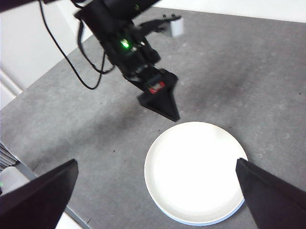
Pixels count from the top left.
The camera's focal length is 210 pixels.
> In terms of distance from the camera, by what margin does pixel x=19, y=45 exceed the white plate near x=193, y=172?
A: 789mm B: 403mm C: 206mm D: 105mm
A
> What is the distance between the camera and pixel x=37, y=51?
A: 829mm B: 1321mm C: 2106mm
B
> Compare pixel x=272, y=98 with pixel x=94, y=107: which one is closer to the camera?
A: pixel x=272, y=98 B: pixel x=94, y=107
A
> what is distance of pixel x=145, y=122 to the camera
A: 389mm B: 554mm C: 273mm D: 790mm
B
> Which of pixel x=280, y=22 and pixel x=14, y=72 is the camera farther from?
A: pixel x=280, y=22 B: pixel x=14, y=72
B
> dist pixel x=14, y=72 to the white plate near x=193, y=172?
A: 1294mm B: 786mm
A
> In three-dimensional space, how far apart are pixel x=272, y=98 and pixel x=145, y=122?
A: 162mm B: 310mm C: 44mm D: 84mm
B
